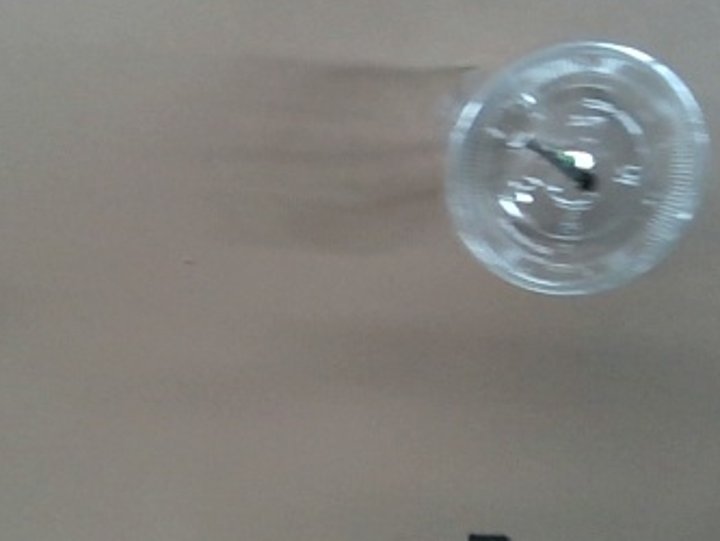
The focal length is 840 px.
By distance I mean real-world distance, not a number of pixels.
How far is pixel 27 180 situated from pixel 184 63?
109 mm

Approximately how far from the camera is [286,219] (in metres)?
0.466

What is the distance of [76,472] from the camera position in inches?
19.68

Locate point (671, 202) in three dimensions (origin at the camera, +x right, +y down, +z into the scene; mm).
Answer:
(120, -27, 337)

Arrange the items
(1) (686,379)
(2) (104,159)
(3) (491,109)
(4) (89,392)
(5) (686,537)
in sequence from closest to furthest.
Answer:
(3) (491,109)
(2) (104,159)
(4) (89,392)
(1) (686,379)
(5) (686,537)

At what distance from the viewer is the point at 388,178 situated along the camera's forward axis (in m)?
0.466

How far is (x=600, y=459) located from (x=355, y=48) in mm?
293

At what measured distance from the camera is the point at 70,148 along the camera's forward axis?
1.449 ft

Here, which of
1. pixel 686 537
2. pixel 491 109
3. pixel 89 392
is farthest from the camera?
pixel 686 537

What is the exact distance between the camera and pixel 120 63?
0.431 metres

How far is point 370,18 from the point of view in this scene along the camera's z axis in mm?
439

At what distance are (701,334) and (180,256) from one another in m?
0.310

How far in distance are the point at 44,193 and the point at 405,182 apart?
200mm

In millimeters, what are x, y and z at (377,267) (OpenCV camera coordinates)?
(9, -2, 481)

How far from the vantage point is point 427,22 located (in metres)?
0.443

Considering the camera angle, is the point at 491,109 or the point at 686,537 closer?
the point at 491,109

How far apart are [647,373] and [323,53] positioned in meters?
0.272

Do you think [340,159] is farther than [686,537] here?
No

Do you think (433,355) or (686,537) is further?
(686,537)

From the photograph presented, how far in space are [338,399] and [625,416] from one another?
177mm

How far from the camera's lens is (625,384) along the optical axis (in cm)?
52.1

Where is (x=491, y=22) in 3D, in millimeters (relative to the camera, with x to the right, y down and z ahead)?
(69, -131, 447)

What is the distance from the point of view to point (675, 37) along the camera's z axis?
46.1 centimetres
